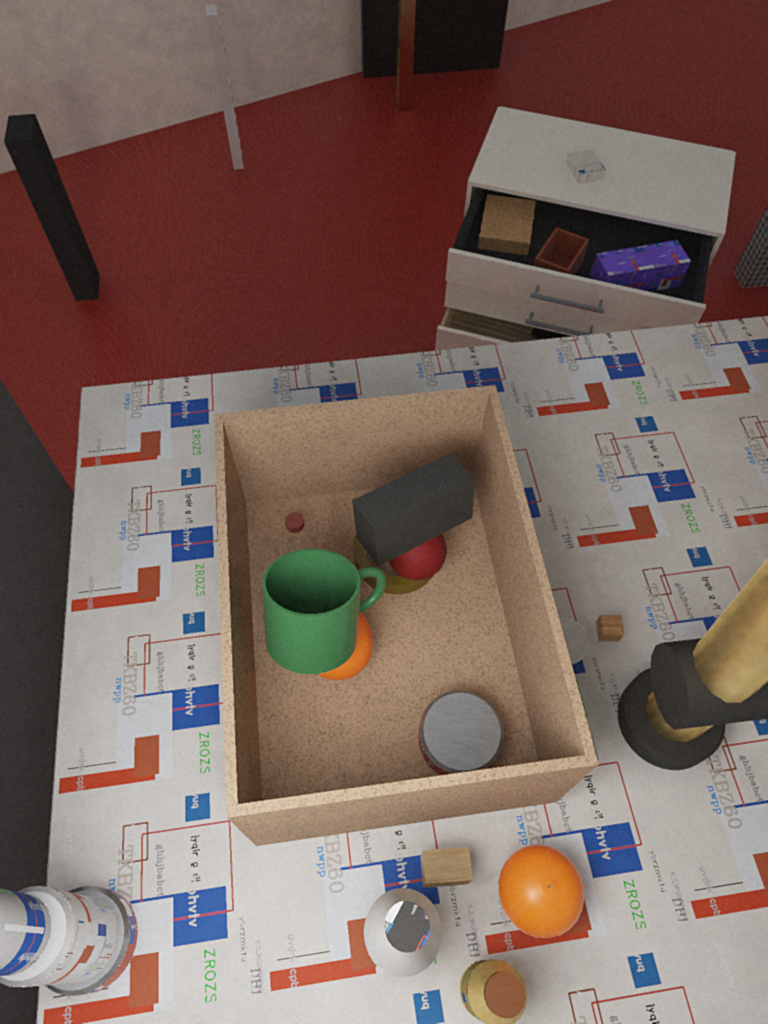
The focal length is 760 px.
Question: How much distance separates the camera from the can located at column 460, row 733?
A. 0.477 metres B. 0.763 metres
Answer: B.

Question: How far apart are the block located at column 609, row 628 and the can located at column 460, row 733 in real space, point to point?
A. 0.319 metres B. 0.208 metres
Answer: B.

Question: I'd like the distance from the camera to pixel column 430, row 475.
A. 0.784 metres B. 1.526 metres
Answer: A.

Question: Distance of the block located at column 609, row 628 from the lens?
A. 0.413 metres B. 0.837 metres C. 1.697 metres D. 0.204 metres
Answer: B.

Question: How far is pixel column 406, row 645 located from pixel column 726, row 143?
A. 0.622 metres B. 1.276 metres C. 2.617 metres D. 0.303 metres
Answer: C.

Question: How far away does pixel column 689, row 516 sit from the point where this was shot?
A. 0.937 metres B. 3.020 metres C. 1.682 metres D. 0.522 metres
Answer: A.

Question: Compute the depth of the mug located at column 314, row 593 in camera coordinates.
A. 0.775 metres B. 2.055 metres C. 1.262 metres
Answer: A.

